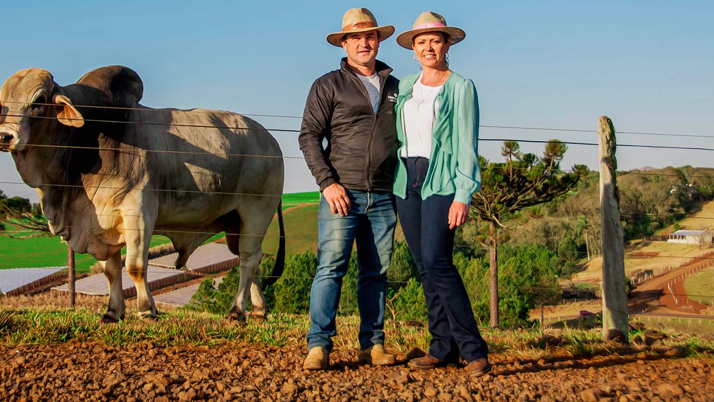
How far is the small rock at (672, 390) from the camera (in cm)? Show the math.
Opposite edges: (657, 389), (683, 390)
Real span ≈ 14.8 cm
Span in pixels = √((683 - 657)² + (390 - 389)²) = 26 px
Focal length ≈ 710 px
Depth = focal length × real span / span in pixels = 710 × 14.8 / 26 = 404.2 cm
